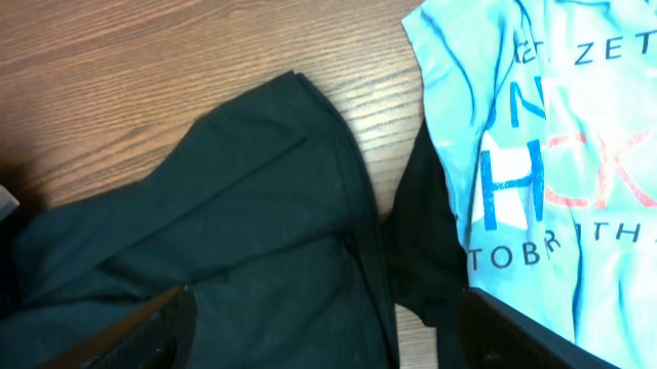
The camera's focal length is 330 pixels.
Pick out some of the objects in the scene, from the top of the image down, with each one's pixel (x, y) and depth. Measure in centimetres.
- light blue printed shirt: [541, 116], 23.3 cm
- black folded cloth: [266, 208], 30.1 cm

